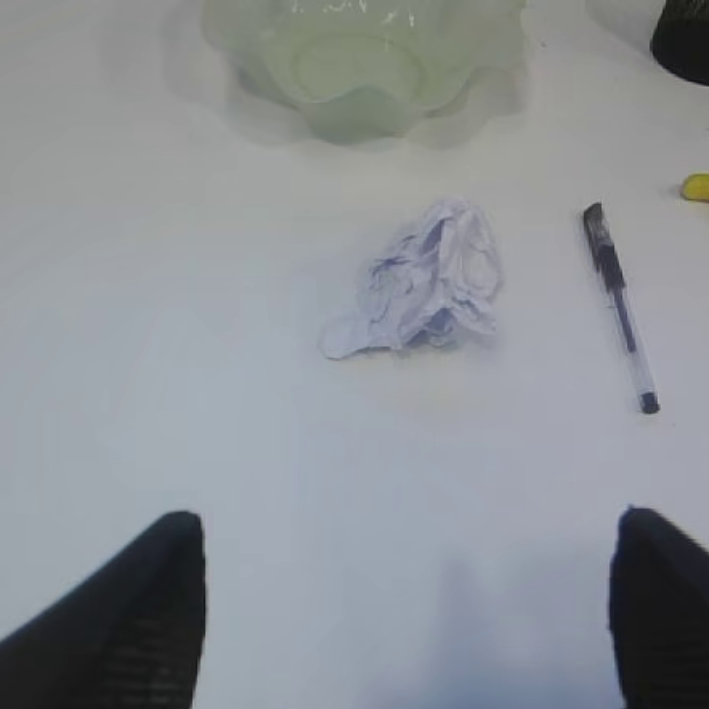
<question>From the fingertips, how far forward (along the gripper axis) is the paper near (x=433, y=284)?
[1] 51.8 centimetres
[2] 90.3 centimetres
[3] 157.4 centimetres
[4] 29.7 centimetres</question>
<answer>[4]</answer>
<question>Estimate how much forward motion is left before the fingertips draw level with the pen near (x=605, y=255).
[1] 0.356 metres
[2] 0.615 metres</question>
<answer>[1]</answer>
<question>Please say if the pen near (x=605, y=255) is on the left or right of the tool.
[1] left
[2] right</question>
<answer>[2]</answer>
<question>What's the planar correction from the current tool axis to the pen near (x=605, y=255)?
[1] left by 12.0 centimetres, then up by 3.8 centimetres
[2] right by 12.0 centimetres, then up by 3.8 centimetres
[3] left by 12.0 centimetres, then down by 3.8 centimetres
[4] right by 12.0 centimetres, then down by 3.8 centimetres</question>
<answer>[4]</answer>
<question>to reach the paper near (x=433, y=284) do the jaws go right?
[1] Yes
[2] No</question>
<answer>[1]</answer>
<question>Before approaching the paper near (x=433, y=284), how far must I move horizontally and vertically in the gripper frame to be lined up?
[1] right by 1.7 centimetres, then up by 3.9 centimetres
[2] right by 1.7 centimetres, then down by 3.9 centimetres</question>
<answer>[2]</answer>
